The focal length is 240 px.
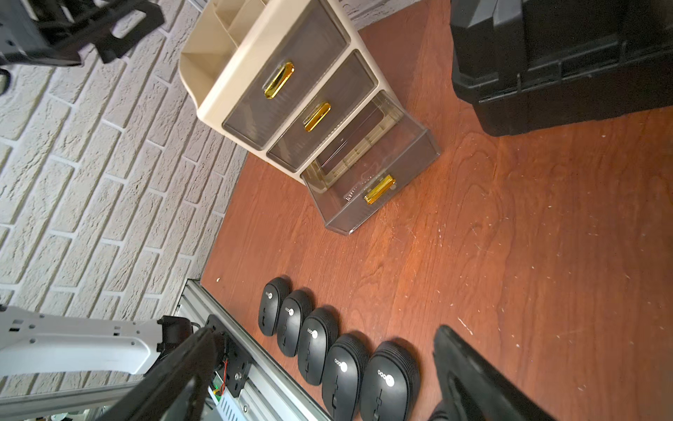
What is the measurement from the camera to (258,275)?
0.527 m

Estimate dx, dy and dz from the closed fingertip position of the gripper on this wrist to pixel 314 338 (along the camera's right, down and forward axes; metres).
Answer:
(-0.018, 0.129, 0.253)

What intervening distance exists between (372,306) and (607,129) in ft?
1.036

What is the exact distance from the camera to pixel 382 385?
0.276m

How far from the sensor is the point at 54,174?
20.20 inches

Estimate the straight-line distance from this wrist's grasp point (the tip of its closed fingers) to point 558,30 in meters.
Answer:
0.242

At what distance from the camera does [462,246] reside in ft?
0.948

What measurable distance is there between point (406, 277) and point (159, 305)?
0.720 metres

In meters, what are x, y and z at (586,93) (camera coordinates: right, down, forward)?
(0.229, -0.093, 0.207)

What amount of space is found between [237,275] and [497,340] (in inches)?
20.34

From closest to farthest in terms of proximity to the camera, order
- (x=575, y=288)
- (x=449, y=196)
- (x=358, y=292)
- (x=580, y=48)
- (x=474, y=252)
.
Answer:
(x=580, y=48), (x=575, y=288), (x=474, y=252), (x=449, y=196), (x=358, y=292)

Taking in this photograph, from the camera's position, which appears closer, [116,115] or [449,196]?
[449,196]

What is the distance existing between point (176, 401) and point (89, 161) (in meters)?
0.704

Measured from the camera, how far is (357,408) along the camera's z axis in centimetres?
30.2

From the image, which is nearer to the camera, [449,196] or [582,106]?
[582,106]

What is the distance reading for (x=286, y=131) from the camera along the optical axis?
1.180 ft

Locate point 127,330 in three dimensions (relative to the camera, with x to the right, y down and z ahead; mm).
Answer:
(-348, 201, 413)

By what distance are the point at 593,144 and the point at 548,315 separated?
16.9 centimetres

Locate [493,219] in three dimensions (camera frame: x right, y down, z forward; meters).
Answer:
(0.196, 0.013, 0.278)

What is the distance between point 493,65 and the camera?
0.195 m

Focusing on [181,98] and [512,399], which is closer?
[512,399]

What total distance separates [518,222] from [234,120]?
0.361 metres

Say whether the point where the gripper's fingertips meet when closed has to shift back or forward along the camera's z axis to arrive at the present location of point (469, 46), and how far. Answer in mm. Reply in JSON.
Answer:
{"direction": "forward", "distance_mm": 92}

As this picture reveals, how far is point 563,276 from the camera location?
8.95 inches

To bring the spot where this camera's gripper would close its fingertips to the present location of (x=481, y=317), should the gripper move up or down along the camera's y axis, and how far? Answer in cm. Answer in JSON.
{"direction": "down", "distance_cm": 6.1}

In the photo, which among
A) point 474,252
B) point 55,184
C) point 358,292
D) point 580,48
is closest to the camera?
point 580,48

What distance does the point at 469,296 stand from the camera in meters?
0.269
